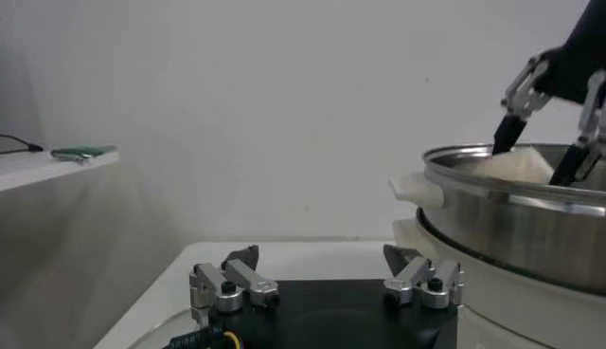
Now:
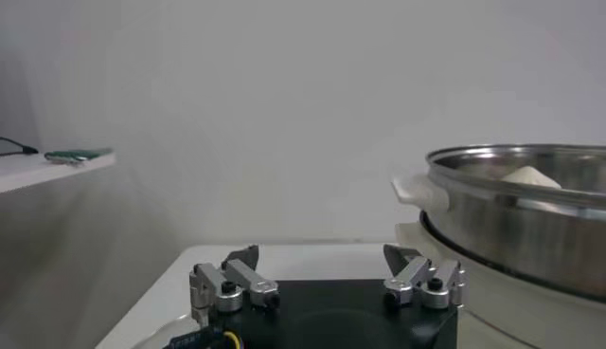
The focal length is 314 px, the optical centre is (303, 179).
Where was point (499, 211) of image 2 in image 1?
[492, 206]
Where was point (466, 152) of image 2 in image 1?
[460, 151]
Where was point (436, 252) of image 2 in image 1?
[432, 247]
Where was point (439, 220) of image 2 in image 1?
[435, 216]
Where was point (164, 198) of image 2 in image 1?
[166, 196]
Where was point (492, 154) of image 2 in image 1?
[485, 153]
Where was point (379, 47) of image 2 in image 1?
[378, 48]
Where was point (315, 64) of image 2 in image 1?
[316, 65]
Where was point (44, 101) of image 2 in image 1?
[47, 99]
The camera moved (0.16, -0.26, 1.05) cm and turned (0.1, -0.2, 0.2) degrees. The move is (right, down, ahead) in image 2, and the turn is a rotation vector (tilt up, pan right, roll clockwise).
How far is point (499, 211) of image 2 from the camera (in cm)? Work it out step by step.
In image 1: (492, 206)
Lens distortion: small
Without the rotation = (492, 206) rotated by (-0.1, 0.2, -0.2) degrees = (494, 206)
Parallax in x = 494 − 499 = -5 px, too small to triangulate
Depth ≈ 24.1 cm
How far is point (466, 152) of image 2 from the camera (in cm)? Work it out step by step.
In image 1: (460, 151)
Lens distortion: small
Without the rotation = (460, 151) rotated by (-0.1, 0.2, -0.2) degrees = (461, 151)
Parallax in x = 461 − 466 = -5 px, too small to triangulate
Depth ≈ 40.6 cm
